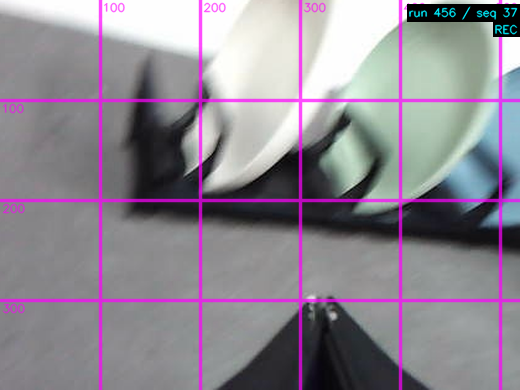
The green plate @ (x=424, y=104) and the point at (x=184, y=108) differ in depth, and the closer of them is the green plate @ (x=424, y=104).
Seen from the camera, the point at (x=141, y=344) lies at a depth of 33.0 centimetres.
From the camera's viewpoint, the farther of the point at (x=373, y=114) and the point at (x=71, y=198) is the point at (x=373, y=114).
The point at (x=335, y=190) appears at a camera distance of 52.4 centimetres.
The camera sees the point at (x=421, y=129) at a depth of 49.6 centimetres.
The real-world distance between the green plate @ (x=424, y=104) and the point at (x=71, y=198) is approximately 31.0 centimetres.
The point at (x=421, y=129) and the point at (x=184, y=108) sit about 26.0 centimetres from each other.
